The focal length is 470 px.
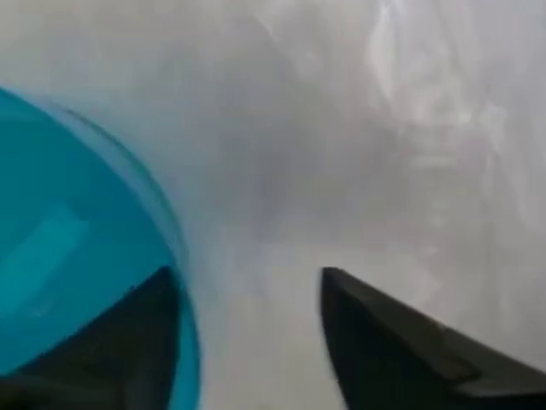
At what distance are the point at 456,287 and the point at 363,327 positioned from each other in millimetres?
71

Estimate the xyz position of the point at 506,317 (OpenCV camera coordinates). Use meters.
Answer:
(0.068, 0.033, 0.148)

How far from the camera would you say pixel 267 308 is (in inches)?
5.81

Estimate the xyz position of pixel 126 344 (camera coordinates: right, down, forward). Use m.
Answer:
(-0.021, 0.020, 0.066)

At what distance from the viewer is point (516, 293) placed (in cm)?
14.6

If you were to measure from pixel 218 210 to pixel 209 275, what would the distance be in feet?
0.071

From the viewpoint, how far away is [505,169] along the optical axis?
13.5 cm

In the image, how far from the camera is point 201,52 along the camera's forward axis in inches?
4.94

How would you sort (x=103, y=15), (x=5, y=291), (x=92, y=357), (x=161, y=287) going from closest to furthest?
(x=92, y=357) < (x=161, y=287) < (x=103, y=15) < (x=5, y=291)

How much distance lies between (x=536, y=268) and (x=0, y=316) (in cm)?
16.6

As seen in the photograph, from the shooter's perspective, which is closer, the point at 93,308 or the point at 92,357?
the point at 92,357

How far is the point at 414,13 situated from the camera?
0.404 feet

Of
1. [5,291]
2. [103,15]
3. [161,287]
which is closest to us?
[161,287]

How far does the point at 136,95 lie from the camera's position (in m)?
0.128

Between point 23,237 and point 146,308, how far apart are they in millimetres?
86

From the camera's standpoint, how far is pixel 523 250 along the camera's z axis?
0.466 ft

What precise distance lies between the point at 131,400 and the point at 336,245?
0.088 metres

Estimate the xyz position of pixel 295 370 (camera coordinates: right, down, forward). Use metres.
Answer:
(0.007, 0.054, 0.153)

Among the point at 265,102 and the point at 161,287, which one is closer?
the point at 161,287

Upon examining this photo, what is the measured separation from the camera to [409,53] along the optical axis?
0.414ft

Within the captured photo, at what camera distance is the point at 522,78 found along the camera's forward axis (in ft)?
0.421

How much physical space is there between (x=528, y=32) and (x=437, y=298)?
0.075 meters

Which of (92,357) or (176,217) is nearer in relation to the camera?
(92,357)
